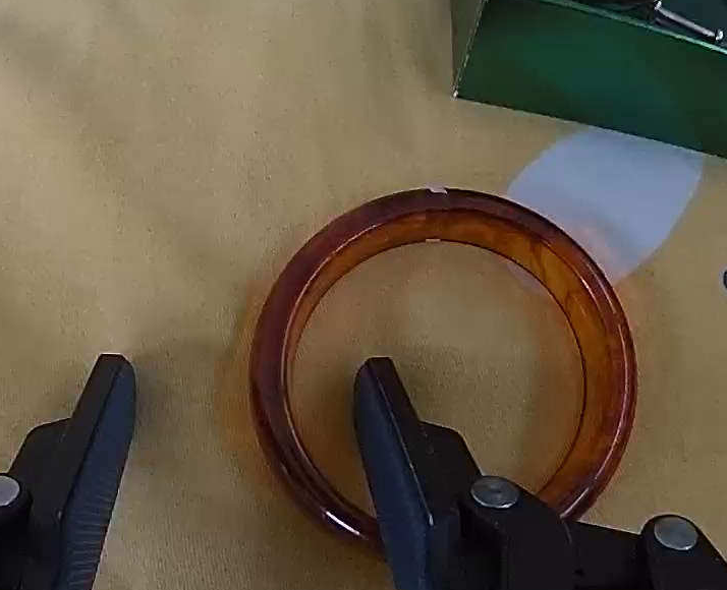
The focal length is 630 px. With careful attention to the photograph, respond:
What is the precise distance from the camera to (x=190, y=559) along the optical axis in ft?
0.326

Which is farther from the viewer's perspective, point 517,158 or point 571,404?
point 517,158

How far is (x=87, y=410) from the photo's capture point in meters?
0.092

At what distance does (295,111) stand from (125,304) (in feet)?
0.192

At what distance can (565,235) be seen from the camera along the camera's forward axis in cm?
12.7

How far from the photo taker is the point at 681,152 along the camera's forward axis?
15.0cm

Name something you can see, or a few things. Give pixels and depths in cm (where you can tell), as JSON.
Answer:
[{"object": "green tray", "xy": [638, 96], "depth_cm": 13.8}, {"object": "amber bangle", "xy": [445, 360]}]

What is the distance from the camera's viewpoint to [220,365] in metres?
0.114

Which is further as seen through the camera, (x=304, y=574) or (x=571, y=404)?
(x=571, y=404)

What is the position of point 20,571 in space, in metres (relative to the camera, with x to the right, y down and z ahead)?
(-0.040, 0.036, 0.065)

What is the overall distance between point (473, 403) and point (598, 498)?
0.107 feet

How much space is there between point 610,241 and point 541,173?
0.023m

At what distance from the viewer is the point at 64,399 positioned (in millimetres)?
107

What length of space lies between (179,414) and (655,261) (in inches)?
4.22

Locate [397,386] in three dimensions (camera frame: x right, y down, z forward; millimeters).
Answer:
(6, 16, 107)

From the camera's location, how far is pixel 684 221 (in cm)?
14.0

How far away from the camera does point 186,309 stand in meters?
0.117

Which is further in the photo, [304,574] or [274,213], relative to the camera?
[274,213]
